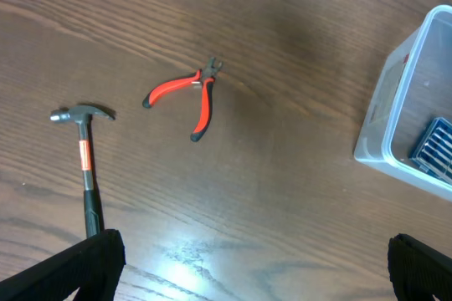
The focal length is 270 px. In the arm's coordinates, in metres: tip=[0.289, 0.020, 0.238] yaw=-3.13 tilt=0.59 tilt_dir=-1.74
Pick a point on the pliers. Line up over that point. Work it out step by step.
Pliers: pixel (203, 78)
Going straight down, the gripper lands at: (232, 201)
Gap right in the image ≈ -0.039 m
Gap up in the image ≈ 0.156 m
Image right, in the arm's axes = (cos(yaw), sin(yaw)) = (cos(-3.13), sin(-3.13)) = (-1.000, -0.012)
Image up, in the arm's axes = (-sin(yaw), cos(yaw)) = (0.012, -1.000)
Move = gap right × image right + gap up × image up = -0.039 × (-1.000, -0.012) + 0.156 × (0.012, -1.000) = (0.041, -0.156) m
New position = tip + move = (0.289, 0.020) + (0.041, -0.156) = (0.330, -0.136) m
Length of the move = √(0.041² + (-0.156)²) = 0.161 m
Lined up to begin with (within 0.02 m)? 0.161 ≥ 0.02, so no
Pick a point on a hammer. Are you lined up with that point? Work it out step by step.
Hammer: pixel (79, 114)
Going straight down, the gripper lands at: (232, 201)
Gap right in the image ≈ -0.184 m
Gap up in the image ≈ 0.103 m
Image right, in the arm's axes = (cos(yaw), sin(yaw)) = (cos(-3.13), sin(-3.13)) = (-1.000, -0.012)
Image up, in the arm's axes = (-sin(yaw), cos(yaw)) = (0.012, -1.000)
Move = gap right × image right + gap up × image up = -0.184 × (-1.000, -0.012) + 0.103 × (0.012, -1.000) = (0.185, -0.101) m
New position = tip + move = (0.289, 0.020) + (0.185, -0.101) = (0.474, -0.081) m
Length of the move = √(0.185² + (-0.101)²) = 0.211 m
Lined up (within 0.02 m)? 0.211 ≥ 0.02, so no
